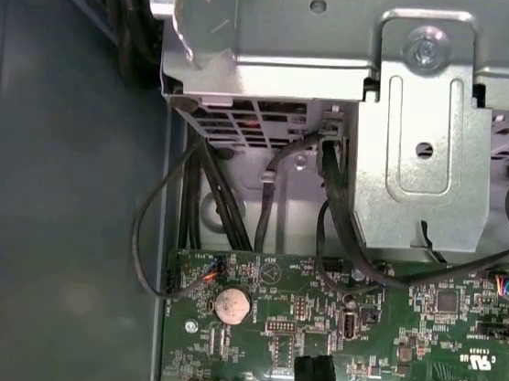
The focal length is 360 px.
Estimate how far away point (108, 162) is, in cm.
14.6
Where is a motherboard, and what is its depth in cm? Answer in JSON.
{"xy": [446, 343], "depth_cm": 20.8}
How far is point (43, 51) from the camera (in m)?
0.11
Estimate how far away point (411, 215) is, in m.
0.13
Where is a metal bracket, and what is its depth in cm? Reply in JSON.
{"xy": [422, 167], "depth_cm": 12.9}
